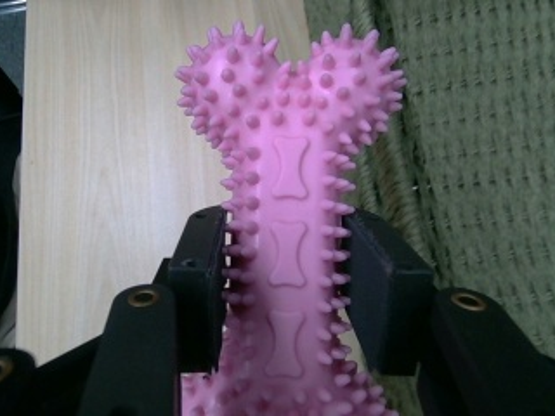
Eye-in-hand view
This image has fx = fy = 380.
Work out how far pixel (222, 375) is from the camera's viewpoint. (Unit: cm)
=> About 7.6 cm.
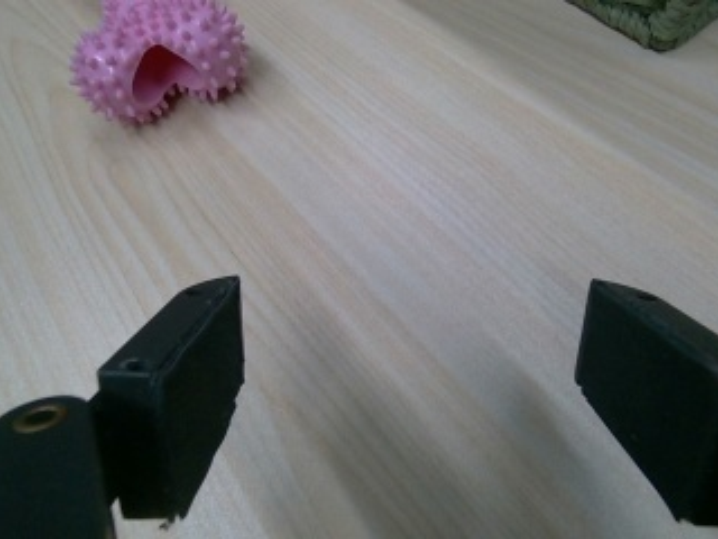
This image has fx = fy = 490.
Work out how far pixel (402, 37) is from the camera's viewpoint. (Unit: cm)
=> About 18.1 cm.
